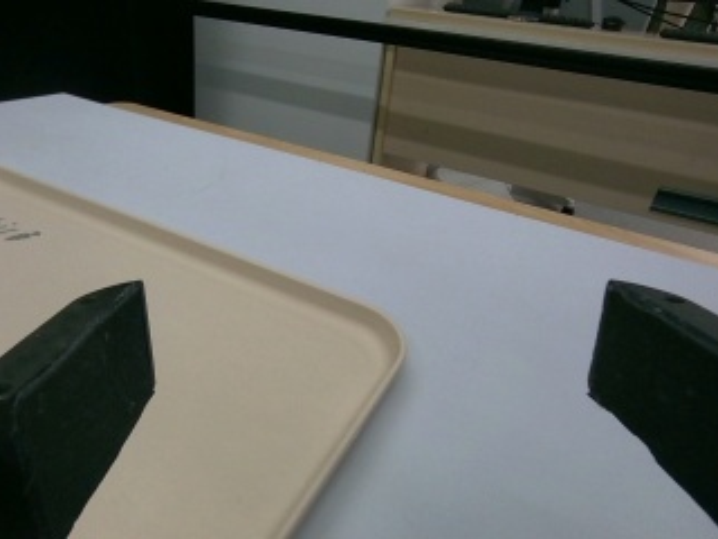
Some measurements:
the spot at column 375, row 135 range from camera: 1532mm
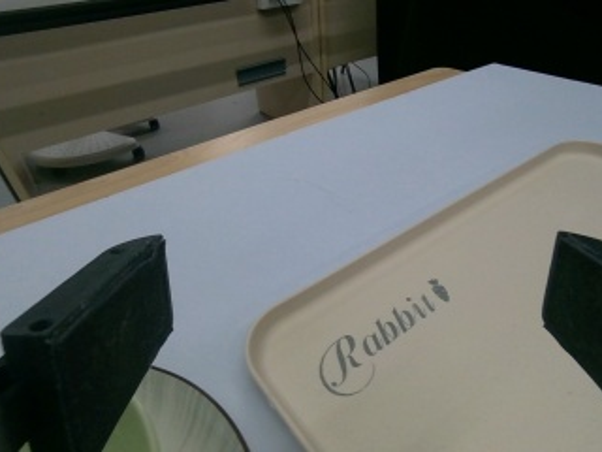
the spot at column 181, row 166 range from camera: 468mm
